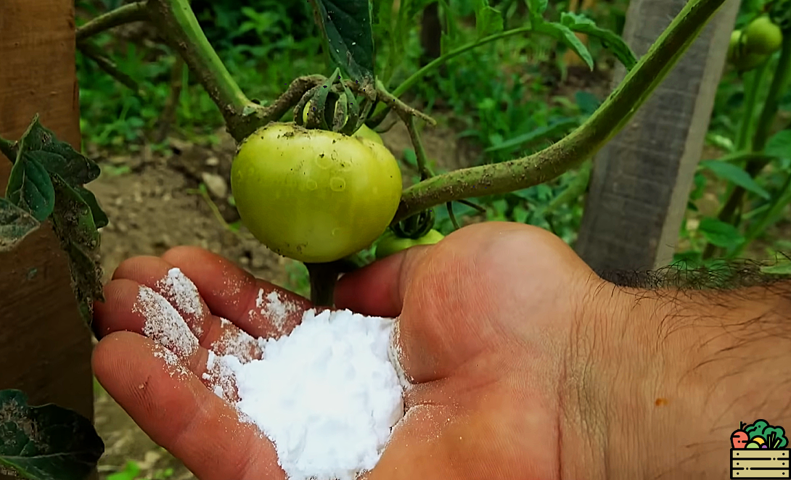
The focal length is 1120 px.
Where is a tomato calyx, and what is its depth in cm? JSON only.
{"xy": [332, 107], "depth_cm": 43.3}
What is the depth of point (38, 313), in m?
0.467
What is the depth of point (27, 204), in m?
0.378
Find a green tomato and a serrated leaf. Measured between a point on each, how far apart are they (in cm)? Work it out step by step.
Green tomato: at (315, 191), depth ≈ 41.7 cm
Serrated leaf: at (79, 244), depth ≈ 39.8 cm
Difference across the image ≈ 8.5 cm
Depth difference = 41.7 − 39.8 = 1.9 cm
Total distance = √(difference across the image² + depth difference²) = √(8.5² + 1.9²) = 8.7 cm
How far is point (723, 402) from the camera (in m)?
0.387
